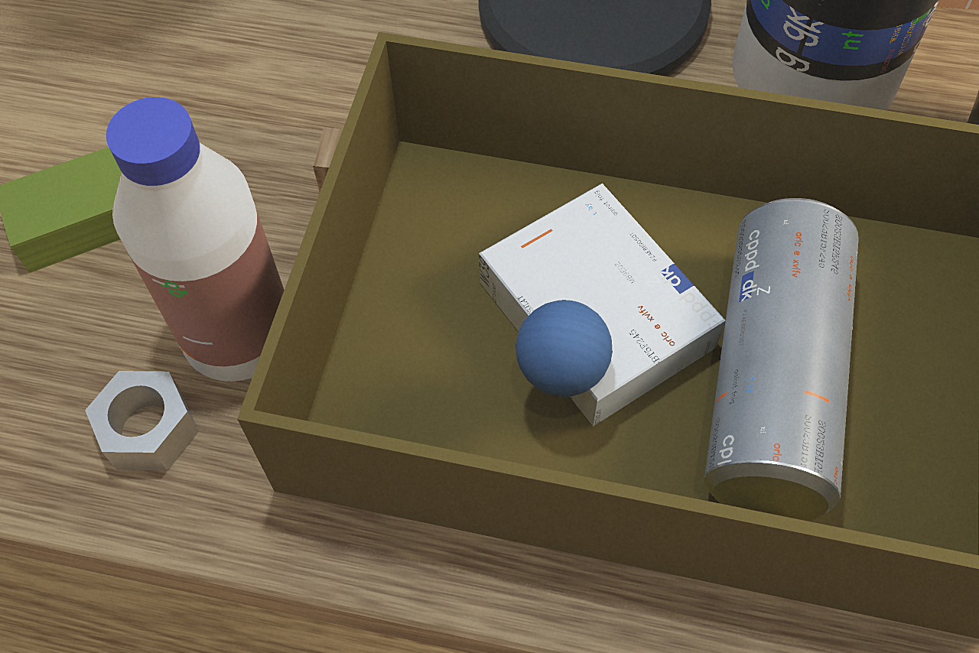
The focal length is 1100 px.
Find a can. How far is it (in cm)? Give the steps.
Position in the image: (785, 362)
Edges: (722, 348), (849, 365)
Apparent size = √((849 − 722)² + (365 − 348)²) = 128 px
True size ≈ 5.1 cm
Distance = focal length × true size / apparent size = 1100 × 5.1 / 128 = 43.8 cm
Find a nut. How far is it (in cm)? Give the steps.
Position in the image: (128, 401)
Edges: (118, 372), (163, 470)
Apparent size = √((163 − 118)² + (470 − 372)²) = 108 px
True size ≈ 4.8 cm
Distance = focal length × true size / apparent size = 1100 × 4.8 / 108 = 48.9 cm
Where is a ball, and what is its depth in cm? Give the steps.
Position in the image: (564, 348)
Edges: (515, 348), (612, 348)
Apparent size = 612 − 515 = 97 px
True size ≈ 3.9 cm
Distance = focal length × true size / apparent size = 1100 × 3.9 / 97 = 44.2 cm
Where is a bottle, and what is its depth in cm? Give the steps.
Position in the image: (193, 238)
Edges: (137, 269), (255, 205)
Apparent size = √((255 − 137)² + (269 − 205)²) = 134 px
True size ≈ 5.2 cm
Distance = focal length × true size / apparent size = 1100 × 5.2 / 134 = 42.7 cm
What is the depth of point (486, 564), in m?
0.460
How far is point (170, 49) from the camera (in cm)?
60.5
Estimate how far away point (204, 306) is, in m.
0.446
